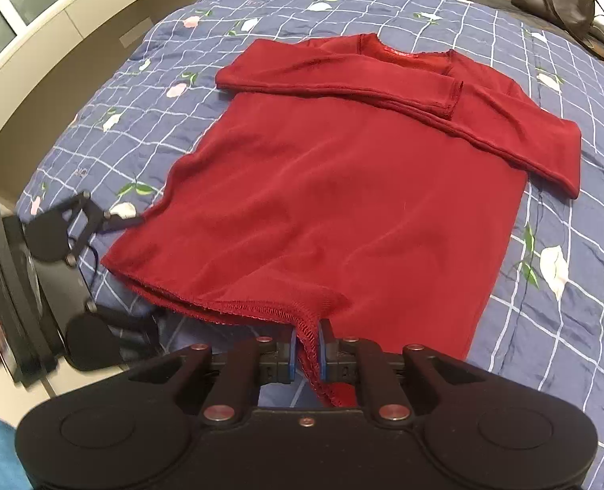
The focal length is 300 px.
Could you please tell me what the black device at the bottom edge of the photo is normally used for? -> It is normally used for grasping and holding objects.
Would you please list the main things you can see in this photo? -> I can see a red long-sleeved garment, a blue quilted cover with a floral pattern, and black robotic grippers.
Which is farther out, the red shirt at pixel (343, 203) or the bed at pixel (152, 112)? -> The bed
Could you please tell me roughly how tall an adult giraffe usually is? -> An adult giraffe is usually about 4.3 to 5.5 metres tall.
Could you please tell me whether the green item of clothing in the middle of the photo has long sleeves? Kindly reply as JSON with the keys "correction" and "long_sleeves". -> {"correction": "The item of clothing is red, not green.", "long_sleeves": true}
